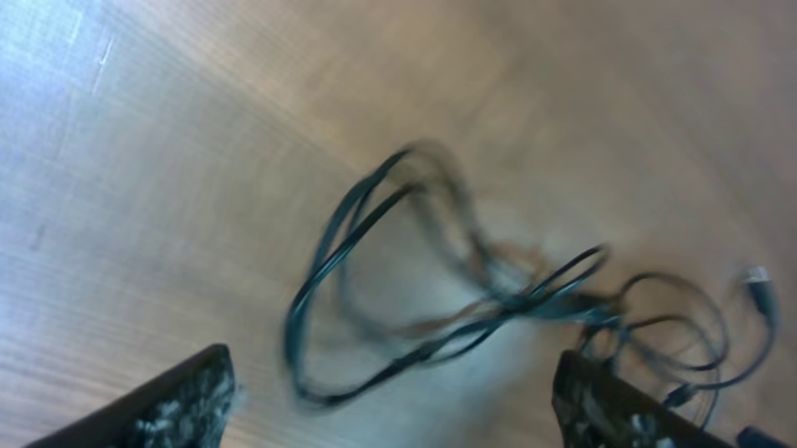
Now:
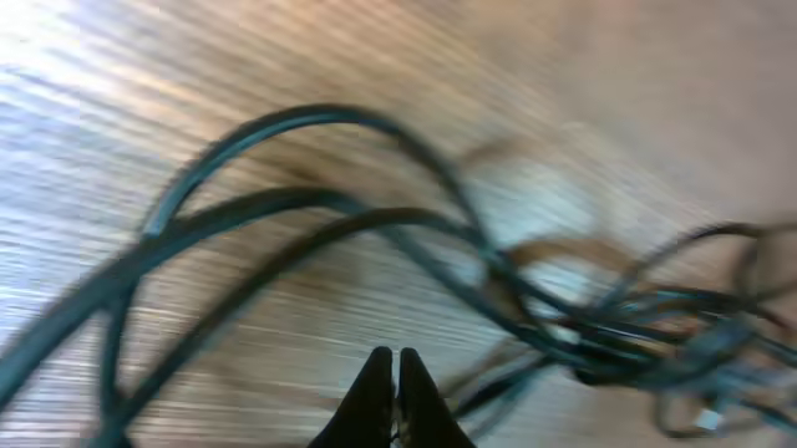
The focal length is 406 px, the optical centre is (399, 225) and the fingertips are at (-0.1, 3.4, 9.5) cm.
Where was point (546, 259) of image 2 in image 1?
[505, 257]
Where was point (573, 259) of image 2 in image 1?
[521, 261]
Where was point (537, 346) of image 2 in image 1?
[496, 297]
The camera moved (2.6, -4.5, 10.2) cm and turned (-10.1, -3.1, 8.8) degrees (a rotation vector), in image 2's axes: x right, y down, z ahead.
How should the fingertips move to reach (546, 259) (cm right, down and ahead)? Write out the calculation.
In image 1: (505, 257)
Lens distortion: small
Without the rotation = (505, 257) rotated by (10.1, 3.1, -8.8) degrees = (528, 167)
Parallax in y = 167 - 259 = -92 px
Pixels from centre = 167 - 225 = -58 px
Depth = (focal length * move down - pixels from centre * move ahead) / parallax = (406 * (-4.5) - (-58) * 10.2) / (-92) = (-1827 - (-591.6)) / (-92) = -1235.4 / (-92) = 13.4 cm
Right of the camera = (x - centre x) * depth / focal length = (546 - 399) * 13.4 / 406 = 4.9 cm
Down from the camera = (y - centre y) * depth / focal length = (259 - 225) * 13.4 / 406 = 1.1 cm
From the fingertips = (right, down, depth) - fingertips = (4.9, 1.1, 13.4) - (-0.1, 3.4, 9.5) = (5.0, -2.3, 3.9) cm
If I closed now, would that point be between the fingertips? no
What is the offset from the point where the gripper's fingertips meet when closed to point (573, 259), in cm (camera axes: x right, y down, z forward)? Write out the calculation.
In image 1: (521, 261)
Lens distortion: small
Without the rotation = (521, 261) rotated by (10.1, 3.1, -8.8) degrees = (545, 168)
Parallax in y = 168 - 259 = -91 px
Pixels from centre = 168 - 225 = -57 px
Depth = (focal length * move down - pixels from centre * move ahead) / parallax = (406 * (-4.5) - (-57) * 10.2) / (-91) = (-1827 - (-581.4)) / (-91) = -1245.6 / (-91) = 13.7 cm
Right of the camera = (x - centre x) * depth / focal length = (573 - 399) * 13.7 / 406 = 5.9 cm
Down from the camera = (y - centre y) * depth / focal length = (259 - 225) * 13.7 / 406 = 1.1 cm
From the fingertips = (right, down, depth) - fingertips = (5.9, 1.1, 13.7) - (-0.1, 3.4, 9.5) = (6.0, -2.3, 4.2) cm
If I closed now, would that point be between the fingertips? no
